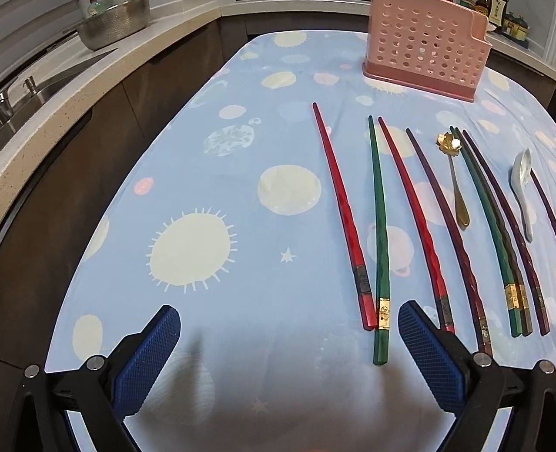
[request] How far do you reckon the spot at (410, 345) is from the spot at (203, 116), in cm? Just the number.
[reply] 29.1
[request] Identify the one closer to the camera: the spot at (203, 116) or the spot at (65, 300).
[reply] spot at (65, 300)
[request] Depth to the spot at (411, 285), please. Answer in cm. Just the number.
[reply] 15.4
